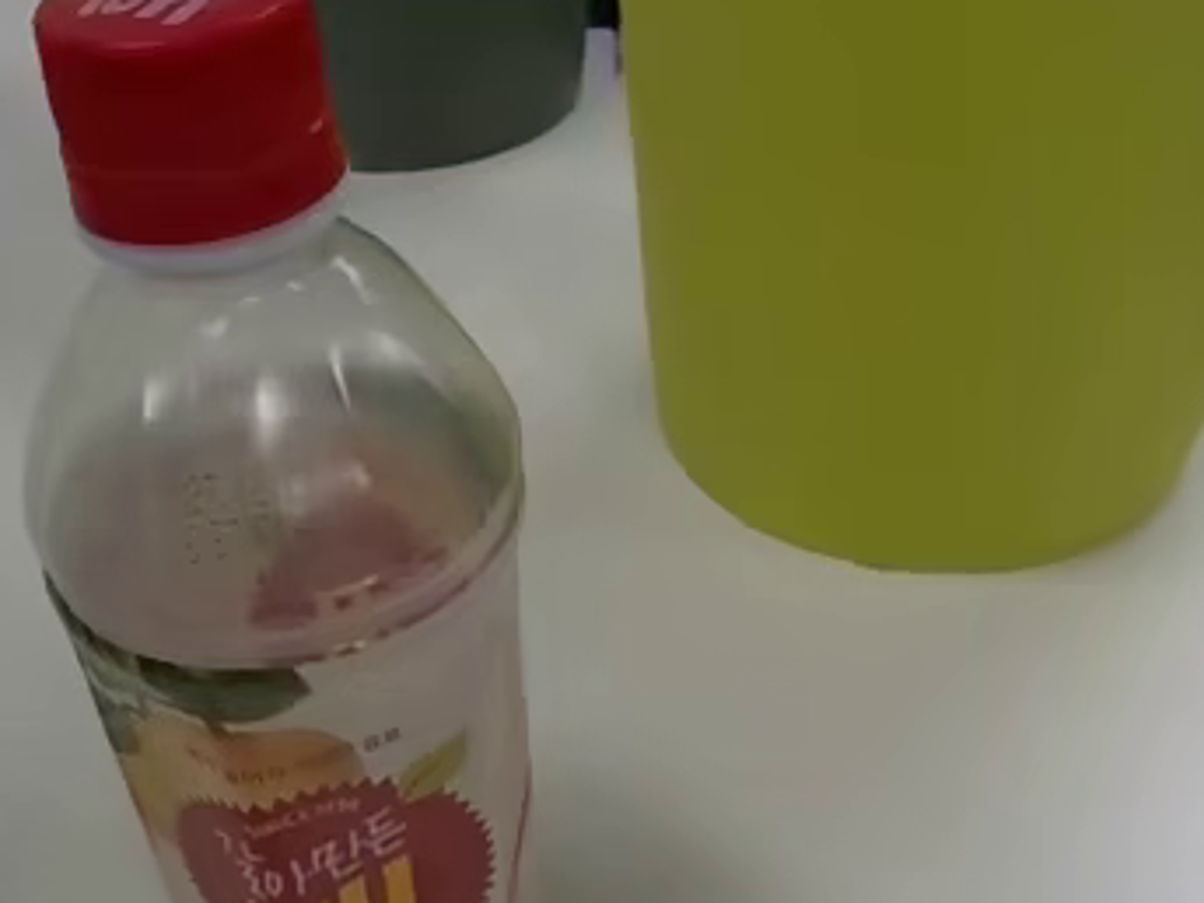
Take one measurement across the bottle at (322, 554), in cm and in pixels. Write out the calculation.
Actual size ≈ 6.1 cm
Edge pixels: (43, 569), (512, 545)
Size in pixels = √((512 − 43)² + (569 − 545)²) = 470 px
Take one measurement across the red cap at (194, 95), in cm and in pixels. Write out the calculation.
Actual size ≈ 2.9 cm
Edge pixels: (57, 125), (324, 67)
Size in pixels = √((324 − 57)² + (125 − 67)²) = 273 px
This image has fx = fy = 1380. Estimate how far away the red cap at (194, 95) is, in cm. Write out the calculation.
Distance from the camera = focal length × actual size ÷ size in pixels = 1380 × 2.9 ÷ 273 = 14.7 cm
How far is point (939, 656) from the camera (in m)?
0.355
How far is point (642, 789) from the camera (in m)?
0.331
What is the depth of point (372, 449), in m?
0.163
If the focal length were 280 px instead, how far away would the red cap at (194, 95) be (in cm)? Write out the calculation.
Distance from the camera = focal length × actual size ÷ size in pixels = 280 × 2.9 ÷ 273 = 3.0 cm
